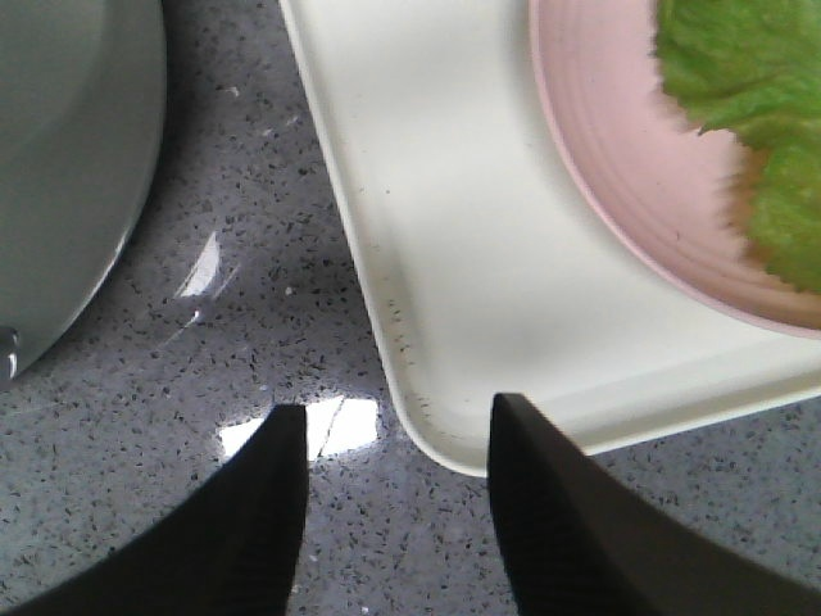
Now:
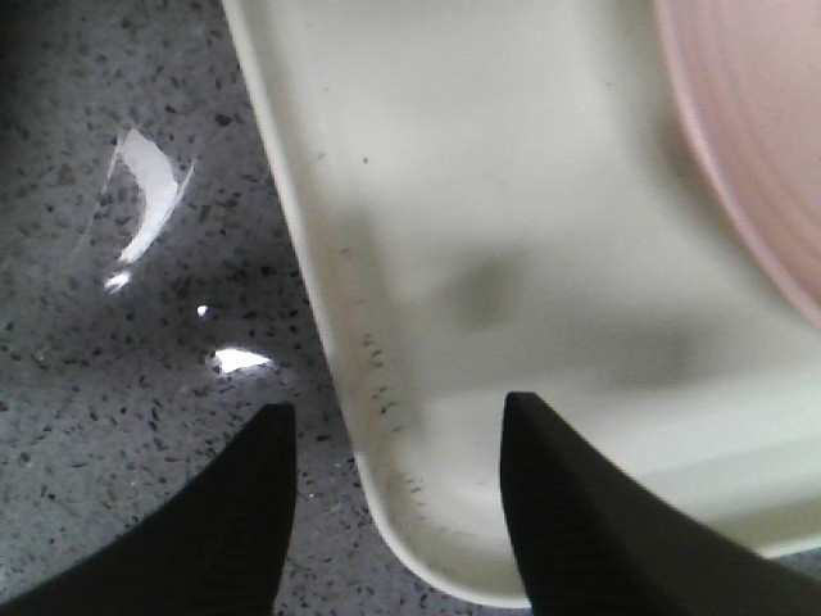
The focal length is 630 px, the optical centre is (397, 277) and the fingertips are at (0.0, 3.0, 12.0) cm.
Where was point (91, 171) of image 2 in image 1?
[223, 203]
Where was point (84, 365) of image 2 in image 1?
[209, 326]
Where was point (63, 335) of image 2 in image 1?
[198, 306]
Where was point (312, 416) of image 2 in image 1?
[355, 358]
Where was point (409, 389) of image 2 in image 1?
[418, 339]
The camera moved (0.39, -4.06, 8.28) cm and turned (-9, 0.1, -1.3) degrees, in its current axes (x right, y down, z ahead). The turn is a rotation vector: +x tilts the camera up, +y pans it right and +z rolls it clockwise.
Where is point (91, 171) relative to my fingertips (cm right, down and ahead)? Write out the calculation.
In image 1: (223, 203)
Lens distortion: small
Corrected for the turn = (223, 203) rotated by (9, -0.1, 1.3) degrees = (219, 96)
Parallax in x = 219 - 91 = 128 px
Pixels from centre = 219 - 397 = -178 px
Depth = (focal length * move right - pixels from centre * move ahead) / parallax = (630 * 0.39 - (-178) * 8.28) / 128 = (245.7 - (-1473.84)) / 128 = 1719.54 / 128 = 13.4 cm
Right of the camera = (x - centre x) * depth / focal length = (91 - 397) * 13.4 / 630 = -6.5 cm
Down from the camera = (y - centre y) * depth / focal length = (171 - 277) * 13.4 / 630 = -2.3 cm
Offset = (right, down, depth) - fingertips = (-6.5, -2.3, 13.4) - (0.0, 3.0, 12.0) = (-6.5, -5.3, 1.4) cm
Between the fingers? no
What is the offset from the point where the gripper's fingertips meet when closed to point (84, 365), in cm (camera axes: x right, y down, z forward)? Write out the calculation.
In image 1: (209, 326)
Lens distortion: small
Corrected for the turn = (209, 326) rotated by (9, -0.1, 1.3) degrees = (208, 223)
Parallax in y = 223 - 365 = -142 px
Pixels from centre = 223 - 277 = -54 px
Depth = (focal length * move down - pixels from centre * move ahead) / parallax = (630 * (-4.06) - (-54) * 8.28) / (-142) = (-2557.8 - (-447.12)) / (-142) = -2110.68 / (-142) = 14.9 cm
Right of the camera = (x - centre x) * depth / focal length = (84 - 397) * 14.9 / 630 = -7.4 cm
Down from the camera = (y - centre y) * depth / focal length = (365 - 277) * 14.9 / 630 = 2.1 cm
Offset = (right, down, depth) - fingertips = (-7.4, 2.1, 14.9) - (0.0, 3.0, 12.0) = (-7.4, -0.9, 2.9) cm
Between the fingers? no
